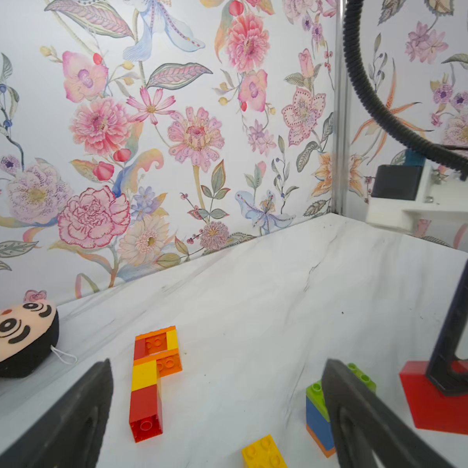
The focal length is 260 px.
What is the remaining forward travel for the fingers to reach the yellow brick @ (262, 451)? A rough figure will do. 7 centimetres more.
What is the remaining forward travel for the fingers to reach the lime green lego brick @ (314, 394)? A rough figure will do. 10 centimetres more.
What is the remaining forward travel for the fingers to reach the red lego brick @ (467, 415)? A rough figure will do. 3 centimetres more.
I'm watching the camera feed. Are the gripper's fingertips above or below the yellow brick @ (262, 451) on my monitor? The gripper's fingertips appear above the yellow brick @ (262, 451) in the image.
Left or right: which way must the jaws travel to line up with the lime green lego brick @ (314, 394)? Going by the photo, right.
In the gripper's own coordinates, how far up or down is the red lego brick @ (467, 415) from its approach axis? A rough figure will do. The red lego brick @ (467, 415) is 7 centimetres down.
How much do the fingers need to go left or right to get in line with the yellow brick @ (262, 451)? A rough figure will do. Best guess: 4 centimetres right.
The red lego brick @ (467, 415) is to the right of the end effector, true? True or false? True
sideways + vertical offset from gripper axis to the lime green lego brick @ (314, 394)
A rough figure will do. The alignment correction needed for the lime green lego brick @ (314, 394) in the tool frame is 10 centimetres right and 17 centimetres down.
